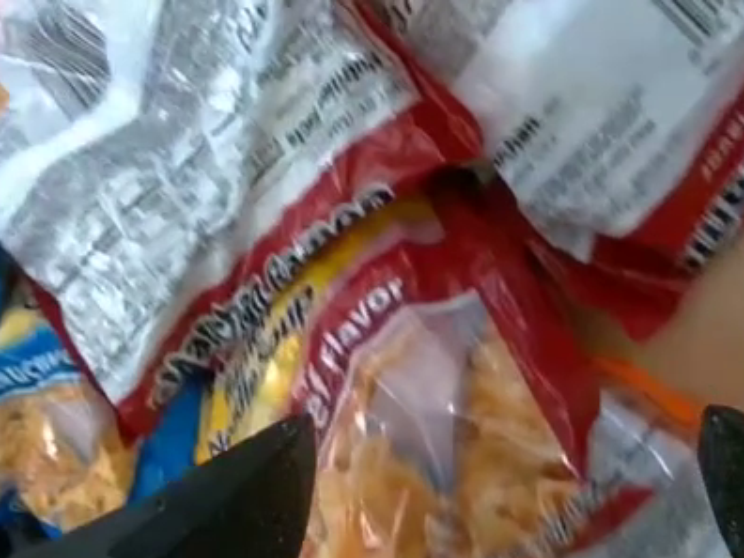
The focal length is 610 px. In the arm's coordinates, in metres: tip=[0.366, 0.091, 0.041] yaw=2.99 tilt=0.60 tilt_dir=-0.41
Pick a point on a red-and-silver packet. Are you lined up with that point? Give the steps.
Red-and-silver packet: at (453, 423)
Going straight down, the gripper lands at: (544, 421)
Error right in the image ≈ -0.016 m
Error up in the image ≈ -0.001 m
Image right, in the arm's axes = (cos(yaw), sin(yaw)) = (cos(2.99), sin(2.99)) = (-0.989, 0.151)
Image up, in the arm's axes = (-sin(yaw), cos(yaw)) = (-0.151, -0.989)
Move = error right · image right + error up · image up = -0.016 · (-0.989, 0.151) + (-0.001) · (-0.151, -0.989) = (0.016, -0.001) m
New position = tip + move = (0.366, 0.091) + (0.016, -0.001) = (0.382, 0.090) m
Distance to move = √(0.016² + (-0.001)²) = 0.016 m
Lined up (within 0.02 m)? 0.016 < 0.02, so yes
